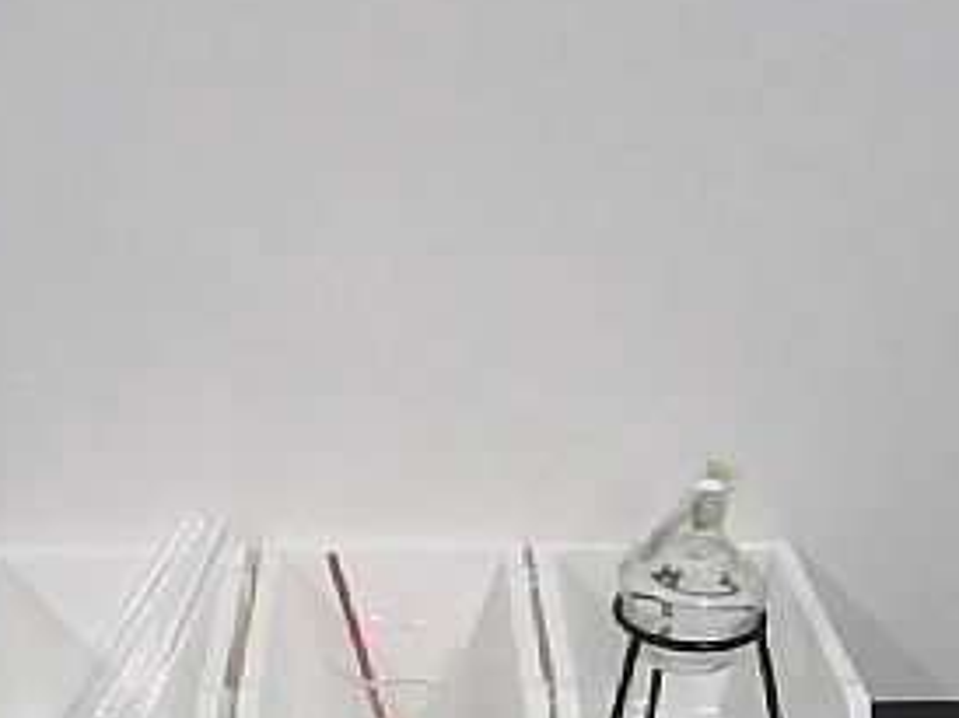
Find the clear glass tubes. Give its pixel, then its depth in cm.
(204, 562), 98.9 cm
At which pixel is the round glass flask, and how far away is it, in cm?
(694, 593), 91.5 cm
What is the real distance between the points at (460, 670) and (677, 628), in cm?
16.8
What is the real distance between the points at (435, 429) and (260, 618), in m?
0.15
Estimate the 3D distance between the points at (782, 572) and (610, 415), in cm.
13.5
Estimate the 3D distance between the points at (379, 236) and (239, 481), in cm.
16.4
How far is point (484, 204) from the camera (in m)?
0.94
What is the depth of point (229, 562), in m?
0.99
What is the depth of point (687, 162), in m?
0.93
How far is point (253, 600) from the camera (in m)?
0.97
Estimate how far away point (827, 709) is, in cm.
87.4
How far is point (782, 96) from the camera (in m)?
0.92
